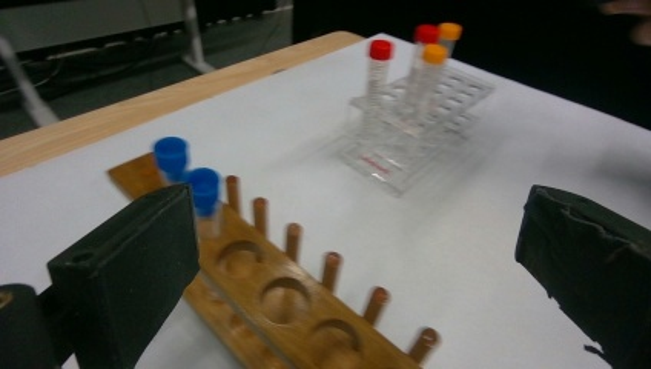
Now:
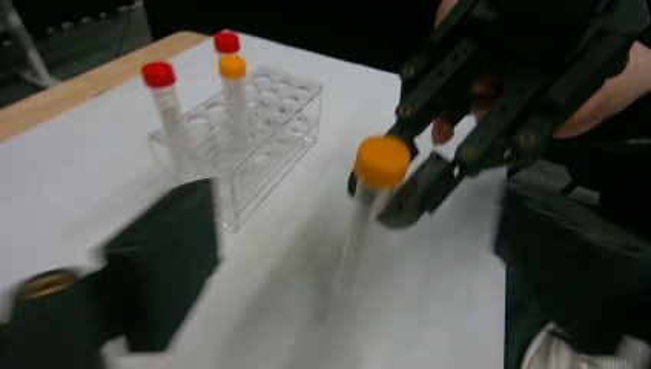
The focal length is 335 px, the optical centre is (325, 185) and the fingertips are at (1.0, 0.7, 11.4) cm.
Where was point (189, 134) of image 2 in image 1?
[382, 105]
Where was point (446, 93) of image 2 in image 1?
out of view
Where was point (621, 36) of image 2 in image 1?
out of view
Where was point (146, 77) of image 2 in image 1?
[372, 50]
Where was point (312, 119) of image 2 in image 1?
[473, 117]
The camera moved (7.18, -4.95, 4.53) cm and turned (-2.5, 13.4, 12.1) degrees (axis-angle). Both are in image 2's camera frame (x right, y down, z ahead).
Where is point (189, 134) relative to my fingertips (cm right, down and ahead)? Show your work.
In image 1: (382, 105)
Lens distortion: small
Corrected for the turn = (382, 105) rotated by (2.5, -13.4, -12.1) degrees = (284, 88)
Disparity in x = 284 - 189 = 95 px
Pixels from centre = 284 - 325 = -41 px
Depth = (focal length * move right - pixels from centre * move ahead) / disparity = (335 * 7.18 - (-41) * 4.53) / 95 = (2405.3 - (-185.73)) / 95 = 2591.03 / 95 = 27.3 cm
Right of the camera = (x - centre x) * depth / focal length = (189 - 325) * 27.3 / 335 = -11.1 cm
Down from the camera = (y - centre y) * depth / focal length = (134 - 185) * 27.3 / 335 = -4.2 cm
From the fingertips = (right, down, depth) - fingertips = (-11.1, -4.2, 27.3) - (1.0, 0.7, 11.4) = (-12.1, -4.9, 15.9) cm
If I closed now, would that point be between the fingertips? no
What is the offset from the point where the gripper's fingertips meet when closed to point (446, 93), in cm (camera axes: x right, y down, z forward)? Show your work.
In image 1: out of view, so can't triangulate
Depth by eye: about 17.2 cm
Right of the camera = (x - centre x) * depth / focal length = (446 - 325) * 17.2 / 335 = 6.2 cm
Down from the camera = (y - centre y) * depth / focal length = (93 - 185) * 17.2 / 335 = -4.7 cm
From the fingertips = (right, down, depth) - fingertips = (6.2, -4.7, 17.2) - (1.0, 0.7, 11.4) = (5.2, -5.4, 5.8) cm
If I closed now, would that point be between the fingertips? no
